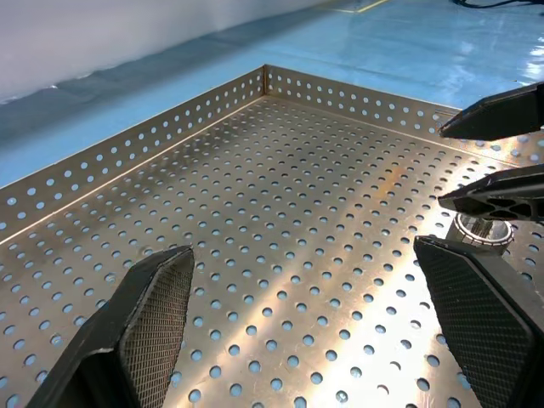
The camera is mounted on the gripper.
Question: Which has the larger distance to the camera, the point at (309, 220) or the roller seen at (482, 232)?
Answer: Probably the point at (309, 220).

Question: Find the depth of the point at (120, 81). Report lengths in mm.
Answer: Roughly 530 mm from the viewpoint.

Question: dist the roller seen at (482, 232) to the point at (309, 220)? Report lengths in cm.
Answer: I'd say 12.1 cm.

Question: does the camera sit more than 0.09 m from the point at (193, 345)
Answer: yes

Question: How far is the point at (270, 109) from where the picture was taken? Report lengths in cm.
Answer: It's roughly 43.0 cm from the lens.

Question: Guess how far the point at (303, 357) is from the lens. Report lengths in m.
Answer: Roughly 0.192 m from the viewpoint.

